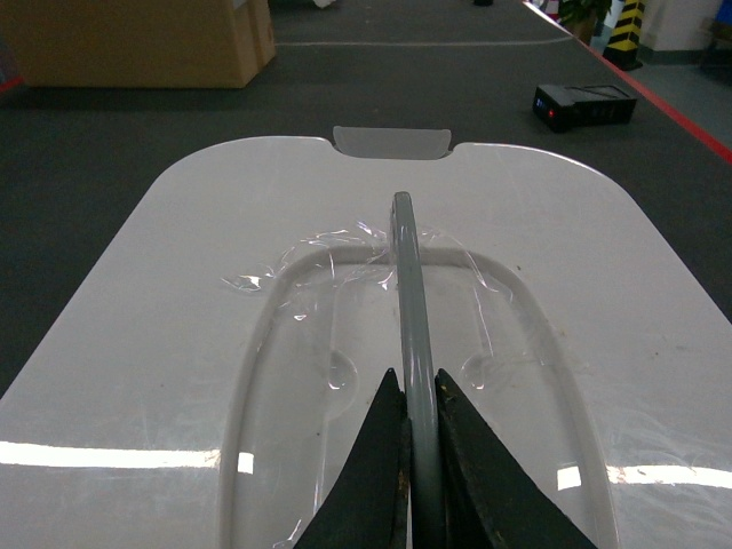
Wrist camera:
Operator: What's the distance from my viewpoint to the surface at (302,487)?
Options: 396 mm | 734 mm | 214 mm | 116 mm
Robot: 116 mm
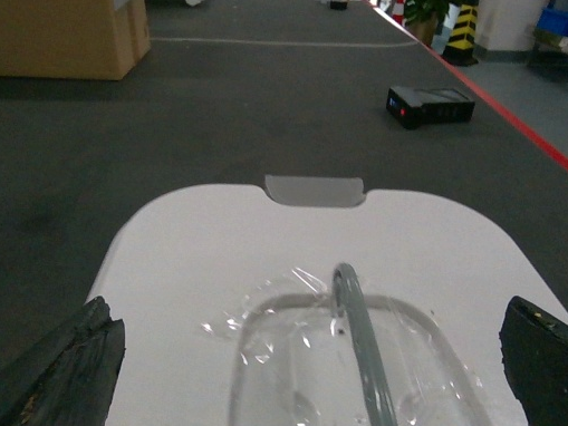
Operator: What's the distance from my viewpoint to the surface at (279,228)?
Options: 263 mm | 148 mm
Robot: 263 mm
